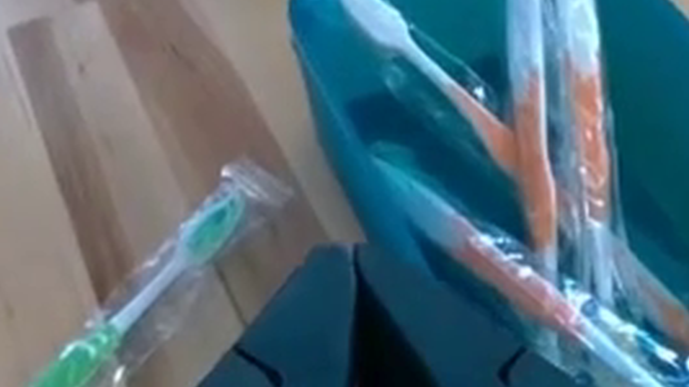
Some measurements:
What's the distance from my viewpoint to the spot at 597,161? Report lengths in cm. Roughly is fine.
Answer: 28
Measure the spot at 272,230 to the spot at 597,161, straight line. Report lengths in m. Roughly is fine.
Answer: 0.12
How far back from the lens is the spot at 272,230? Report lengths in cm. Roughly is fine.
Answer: 32
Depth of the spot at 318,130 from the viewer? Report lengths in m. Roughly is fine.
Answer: 0.33
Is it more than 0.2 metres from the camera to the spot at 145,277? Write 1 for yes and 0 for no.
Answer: 1
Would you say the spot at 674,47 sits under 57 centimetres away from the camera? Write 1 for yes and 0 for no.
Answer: 1
